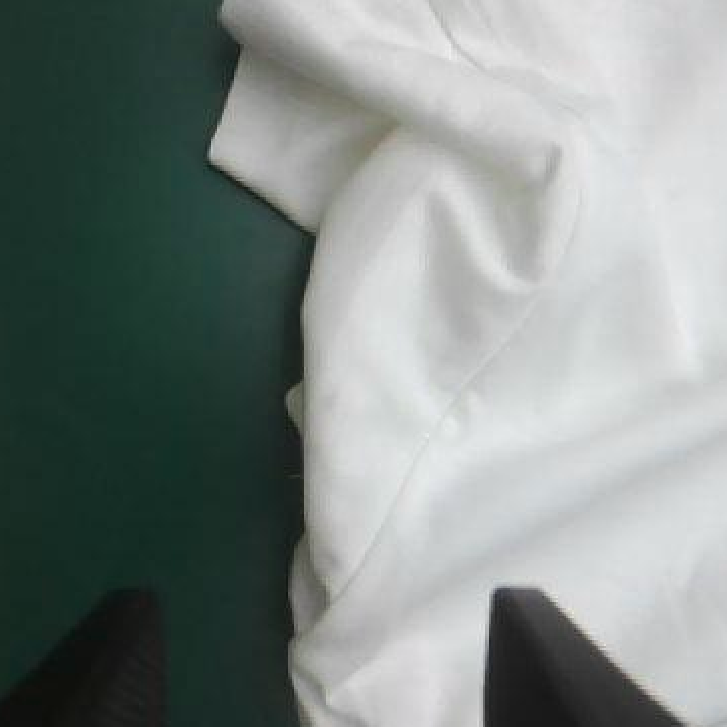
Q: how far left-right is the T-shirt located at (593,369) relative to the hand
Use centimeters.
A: Should be 6.8 cm to the right.
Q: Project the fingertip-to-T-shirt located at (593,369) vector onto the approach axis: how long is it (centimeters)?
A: 13.6 cm forward.
